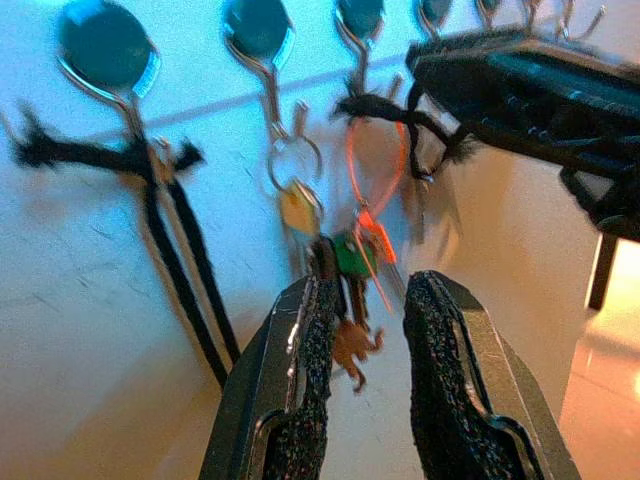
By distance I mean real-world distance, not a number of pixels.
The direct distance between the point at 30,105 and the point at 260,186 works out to 63 millimeters.
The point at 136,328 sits 115 millimeters from the camera.
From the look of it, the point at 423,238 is 195 millimeters from the camera.
